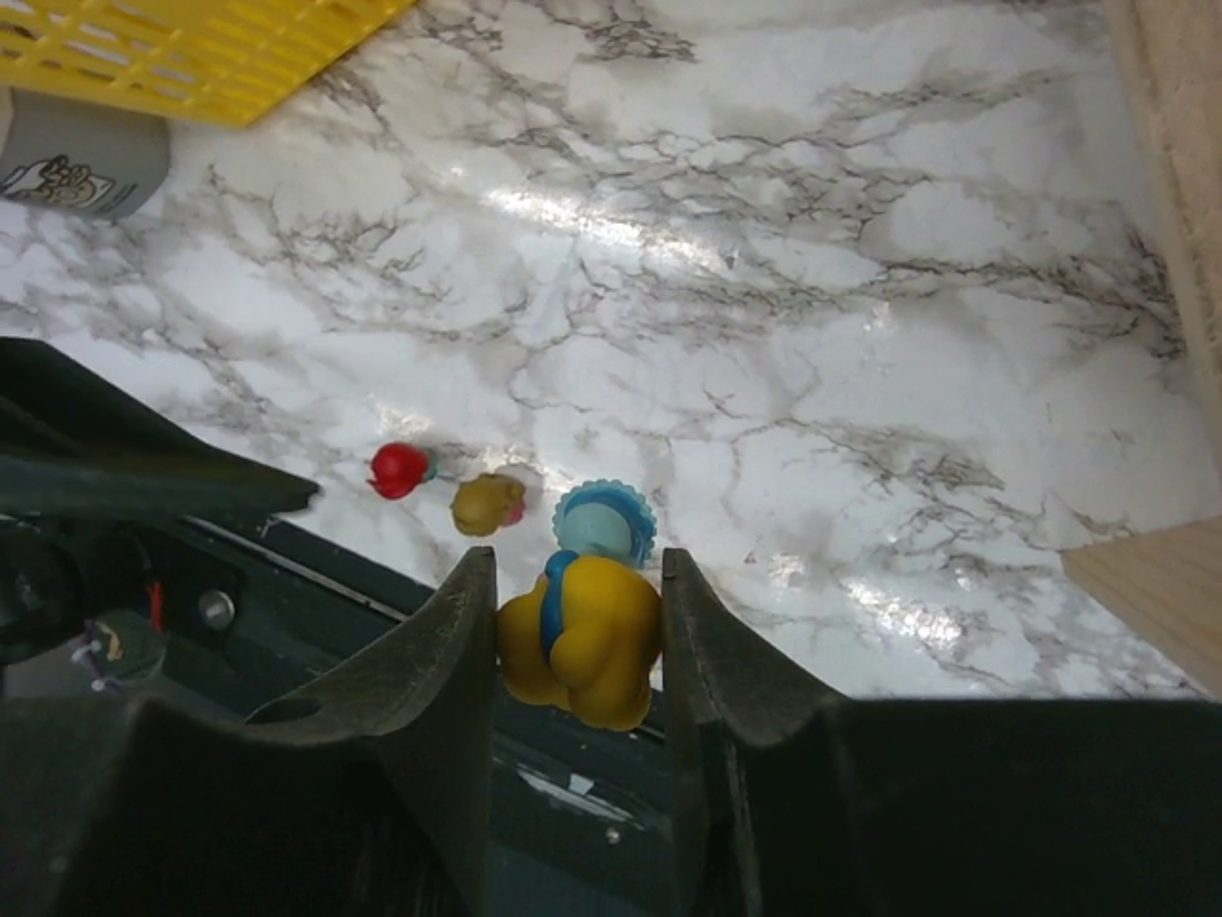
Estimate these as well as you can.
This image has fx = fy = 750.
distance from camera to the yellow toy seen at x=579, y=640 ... 95 mm
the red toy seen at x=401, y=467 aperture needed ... 38 mm
